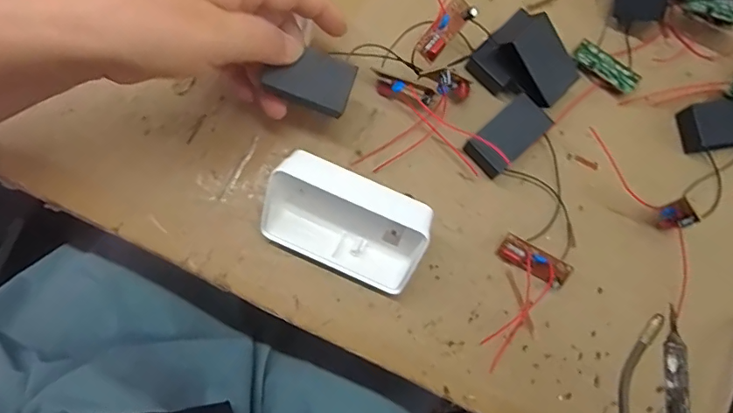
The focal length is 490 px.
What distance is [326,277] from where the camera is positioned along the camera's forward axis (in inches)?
11.74

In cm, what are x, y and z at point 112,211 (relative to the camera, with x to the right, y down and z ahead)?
(-15.6, 0.3, 30.3)

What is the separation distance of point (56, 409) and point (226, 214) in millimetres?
191

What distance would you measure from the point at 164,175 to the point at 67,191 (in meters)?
0.060

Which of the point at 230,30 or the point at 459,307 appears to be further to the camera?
the point at 459,307

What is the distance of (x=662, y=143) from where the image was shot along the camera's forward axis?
321mm

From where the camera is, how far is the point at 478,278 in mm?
301

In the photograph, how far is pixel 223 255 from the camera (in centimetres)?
29.9

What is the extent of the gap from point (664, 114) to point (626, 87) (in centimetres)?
3.3

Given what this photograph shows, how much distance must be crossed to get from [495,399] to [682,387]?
0.402 feet

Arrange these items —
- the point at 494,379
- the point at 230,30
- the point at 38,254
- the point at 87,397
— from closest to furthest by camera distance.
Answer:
1. the point at 230,30
2. the point at 494,379
3. the point at 87,397
4. the point at 38,254

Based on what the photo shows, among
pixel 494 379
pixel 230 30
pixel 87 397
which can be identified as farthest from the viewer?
pixel 87 397

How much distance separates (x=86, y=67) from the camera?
232 mm

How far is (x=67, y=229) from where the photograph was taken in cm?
53.7

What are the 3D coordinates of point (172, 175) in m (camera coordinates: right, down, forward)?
(-0.121, -0.019, 0.307)

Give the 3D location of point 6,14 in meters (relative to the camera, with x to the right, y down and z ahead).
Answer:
(-0.149, -0.080, 0.205)

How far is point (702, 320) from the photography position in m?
0.306

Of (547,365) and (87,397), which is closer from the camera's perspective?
(547,365)

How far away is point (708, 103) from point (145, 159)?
1.157 ft

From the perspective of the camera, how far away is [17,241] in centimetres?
50.8

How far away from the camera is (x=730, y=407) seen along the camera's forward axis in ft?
0.912

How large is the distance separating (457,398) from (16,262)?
18.50 inches
